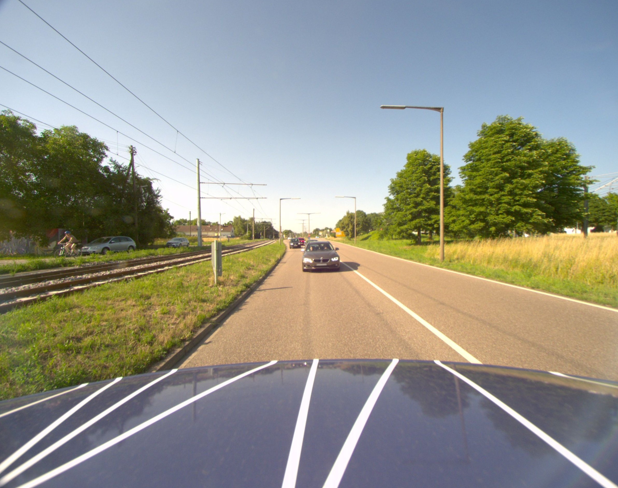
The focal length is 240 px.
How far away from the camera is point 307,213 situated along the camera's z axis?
72662 mm

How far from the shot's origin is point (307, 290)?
7.76 m

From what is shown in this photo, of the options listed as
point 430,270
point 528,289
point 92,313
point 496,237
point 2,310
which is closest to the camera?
point 92,313

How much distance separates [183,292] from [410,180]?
26.5 meters

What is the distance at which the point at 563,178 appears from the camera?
19.6m

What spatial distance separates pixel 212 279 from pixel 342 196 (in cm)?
3830

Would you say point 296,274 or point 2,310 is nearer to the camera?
point 2,310

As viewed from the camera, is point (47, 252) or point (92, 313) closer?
point (92, 313)

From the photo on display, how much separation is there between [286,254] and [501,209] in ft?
61.3

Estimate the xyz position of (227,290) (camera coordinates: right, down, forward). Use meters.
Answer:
(-2.39, 1.38, 7.03)

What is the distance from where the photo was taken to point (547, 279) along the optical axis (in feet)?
24.8

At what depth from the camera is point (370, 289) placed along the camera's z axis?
751 centimetres

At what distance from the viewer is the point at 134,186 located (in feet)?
90.1

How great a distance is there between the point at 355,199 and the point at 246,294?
38.4 metres

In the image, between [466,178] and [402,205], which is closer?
[466,178]

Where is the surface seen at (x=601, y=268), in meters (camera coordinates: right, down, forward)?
(8.81, 0.74, 6.80)

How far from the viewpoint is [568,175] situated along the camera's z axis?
66.7ft

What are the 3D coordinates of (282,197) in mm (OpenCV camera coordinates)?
(-4566, -8135, 41311)

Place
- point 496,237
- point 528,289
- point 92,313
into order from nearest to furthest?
point 92,313 < point 528,289 < point 496,237

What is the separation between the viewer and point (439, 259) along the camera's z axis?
13663mm

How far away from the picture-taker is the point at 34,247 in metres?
22.4

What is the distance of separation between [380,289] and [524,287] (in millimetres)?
4163

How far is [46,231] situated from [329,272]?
27.1 meters
